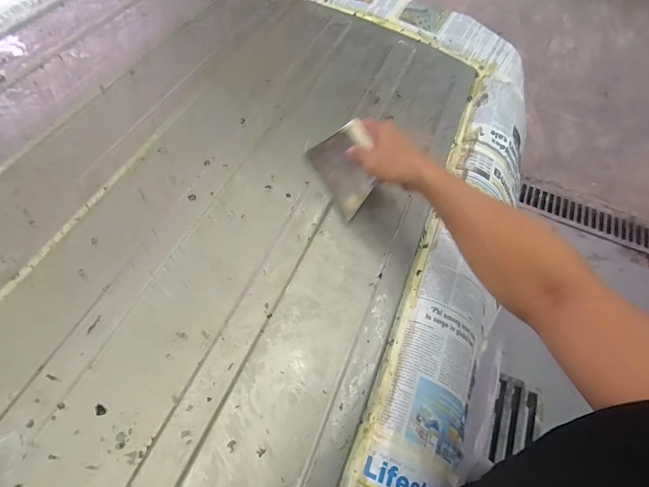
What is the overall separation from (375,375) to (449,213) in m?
0.217

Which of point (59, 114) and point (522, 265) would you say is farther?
point (59, 114)

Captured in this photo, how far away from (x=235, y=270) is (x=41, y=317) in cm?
22.9

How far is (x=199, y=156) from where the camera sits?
55.0cm

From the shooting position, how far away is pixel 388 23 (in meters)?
0.794

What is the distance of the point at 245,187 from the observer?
0.524m

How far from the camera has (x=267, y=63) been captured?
0.660 meters

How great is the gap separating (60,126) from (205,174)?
26.4 centimetres

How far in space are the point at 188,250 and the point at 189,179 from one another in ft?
0.403

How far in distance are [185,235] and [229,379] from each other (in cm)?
20.5

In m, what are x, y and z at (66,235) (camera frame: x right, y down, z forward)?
(-0.350, -0.010, 0.469)

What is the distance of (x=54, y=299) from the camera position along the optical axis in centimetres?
42.4

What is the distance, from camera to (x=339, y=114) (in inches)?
24.65

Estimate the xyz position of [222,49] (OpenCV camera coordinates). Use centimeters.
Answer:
(-20.4, -38.7, 69.2)

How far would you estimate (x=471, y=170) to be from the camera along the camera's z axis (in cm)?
59.6

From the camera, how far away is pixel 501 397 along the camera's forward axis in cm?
127.7

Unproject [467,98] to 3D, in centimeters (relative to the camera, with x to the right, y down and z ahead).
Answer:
(29.1, -29.7, 70.9)

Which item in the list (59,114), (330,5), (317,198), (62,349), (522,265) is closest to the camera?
(522,265)

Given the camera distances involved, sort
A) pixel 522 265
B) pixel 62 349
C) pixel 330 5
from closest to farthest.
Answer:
pixel 522 265 < pixel 62 349 < pixel 330 5

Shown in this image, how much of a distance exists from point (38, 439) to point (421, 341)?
0.434 metres

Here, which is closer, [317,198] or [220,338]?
[220,338]

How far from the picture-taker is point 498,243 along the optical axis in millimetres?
372
